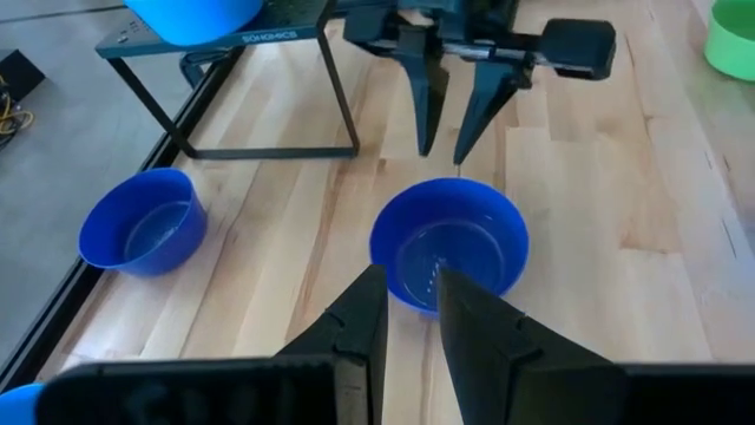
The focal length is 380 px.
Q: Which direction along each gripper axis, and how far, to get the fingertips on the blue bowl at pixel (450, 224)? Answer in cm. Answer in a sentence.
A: The hand-frame displacement from the fingertips to the blue bowl at pixel (450, 224) is 5.2 cm right, 7.0 cm down and 22.7 cm forward.
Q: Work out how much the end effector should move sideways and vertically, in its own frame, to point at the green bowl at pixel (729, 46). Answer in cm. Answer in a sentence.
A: To center the green bowl at pixel (729, 46) on the tool axis, the gripper moves 32.3 cm right and 8.4 cm up.
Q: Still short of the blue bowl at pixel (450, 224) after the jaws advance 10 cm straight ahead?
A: yes
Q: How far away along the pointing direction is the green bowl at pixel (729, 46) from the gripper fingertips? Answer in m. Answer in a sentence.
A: Along the gripper's pointing direction, the green bowl at pixel (729, 46) lies ahead of the fingertips by 0.302 m.
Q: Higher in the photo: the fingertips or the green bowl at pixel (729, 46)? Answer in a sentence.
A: The green bowl at pixel (729, 46) is higher in the photo.
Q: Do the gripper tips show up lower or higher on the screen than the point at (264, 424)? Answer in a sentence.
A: In the frame, the gripper tips appear higher than the point at (264, 424).
